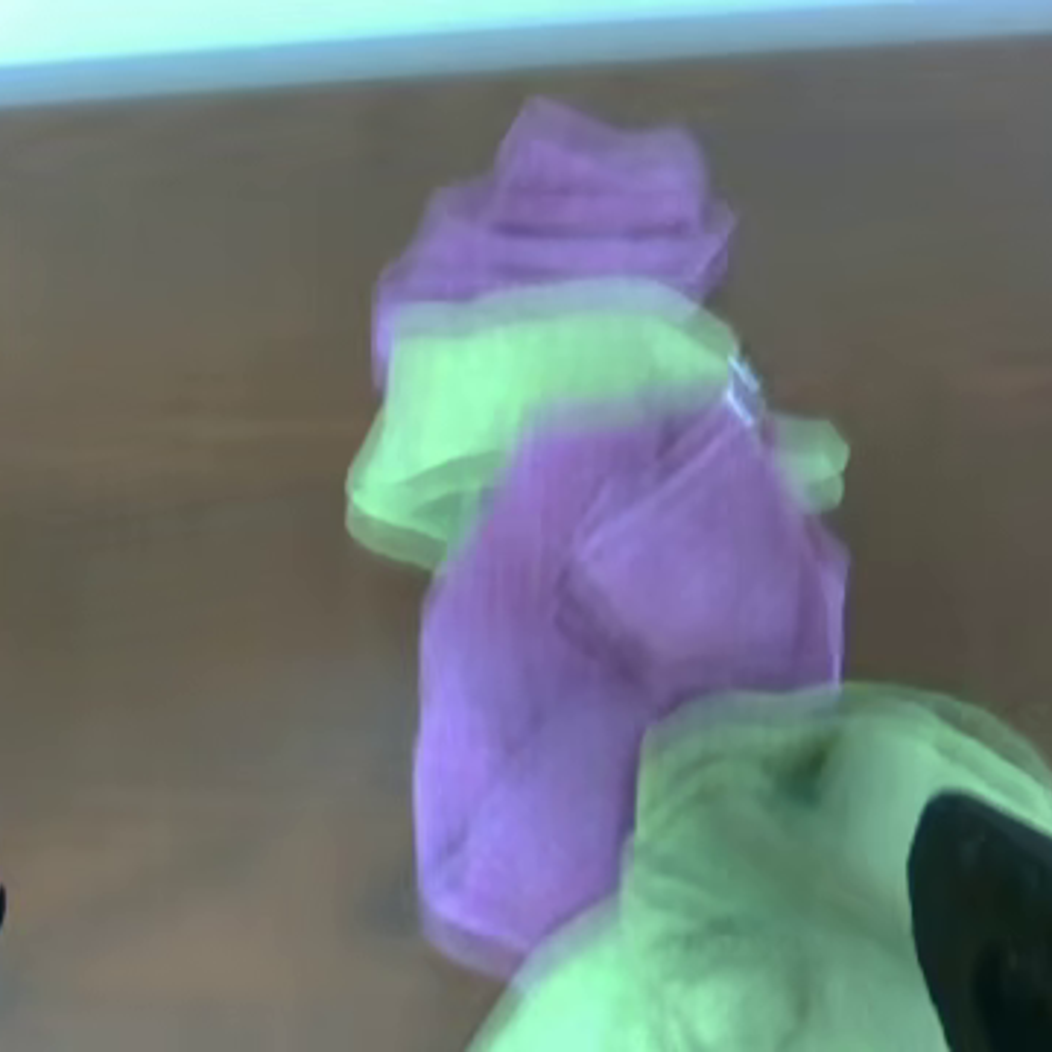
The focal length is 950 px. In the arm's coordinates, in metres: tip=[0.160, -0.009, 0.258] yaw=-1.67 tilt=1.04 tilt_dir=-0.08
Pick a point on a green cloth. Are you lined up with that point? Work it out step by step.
Green cloth: at (743, 954)
Where the gripper would land if lowered straight down: below the image
Error right in the image: about 0.086 m
Error up in the image: about 0.035 m
Image right, in the arm's axes = (cos(yaw), sin(yaw)) = (cos(-1.67), sin(-1.67)) = (-0.099, -0.995)
Image up, in the arm's axes = (-sin(yaw), cos(yaw)) = (0.995, -0.099)
Move = error right * image right + error up * image up = 0.086 * (-0.099, -0.995) + 0.035 * (0.995, -0.099) = (0.026, -0.089) m
Goal = tip + move = (0.160, -0.009) + (0.026, -0.089) = (0.186, -0.098) m
Distance to move = sqrt(0.026^2 + (-0.089)^2) = 0.093 m
Lined up (within 0.02 m)? 0.093 >= 0.02, so no
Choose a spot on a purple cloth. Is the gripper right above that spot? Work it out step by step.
Purple cloth: at (638, 588)
Where the gripper would land if lowered straight down: below the image
Error right in the image: about 0.062 m
Error up in the image: about 0.151 m
Image right, in the arm's axes = (cos(yaw), sin(yaw)) = (cos(-1.67), sin(-1.67)) = (-0.099, -0.995)
Image up, in the arm's axes = (-sin(yaw), cos(yaw)) = (0.995, -0.099)
Move = error right * image right + error up * image up = 0.062 * (-0.099, -0.995) + 0.151 * (0.995, -0.099) = (0.144, -0.077) m
Goal = tip + move = (0.160, -0.009) + (0.144, -0.077) = (0.304, -0.086) m
Distance to move = sqrt(0.144^2 + (-0.077)^2) = 0.163 m
Lined up (within 0.02 m)? 0.163 >= 0.02, so no
